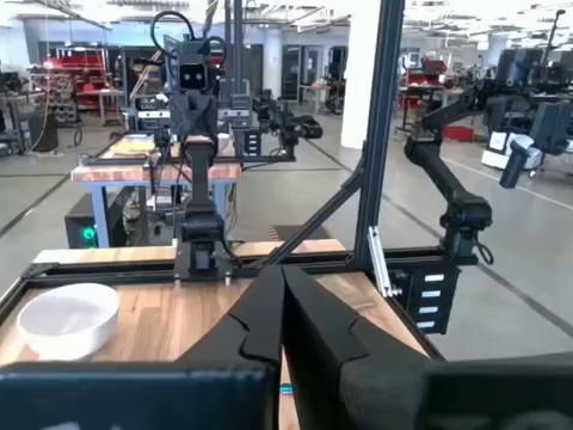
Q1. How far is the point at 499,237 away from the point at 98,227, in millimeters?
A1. About 3112 millimeters, straight-line.

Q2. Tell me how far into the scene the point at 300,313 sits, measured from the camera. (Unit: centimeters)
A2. 8.1 centimeters or so.

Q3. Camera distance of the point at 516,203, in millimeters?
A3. Roughly 4187 millimeters from the viewpoint.

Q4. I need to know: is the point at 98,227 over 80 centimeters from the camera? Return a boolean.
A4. True

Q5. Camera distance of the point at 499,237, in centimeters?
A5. That's 337.8 centimeters.

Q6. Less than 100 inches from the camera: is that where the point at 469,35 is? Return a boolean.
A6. False

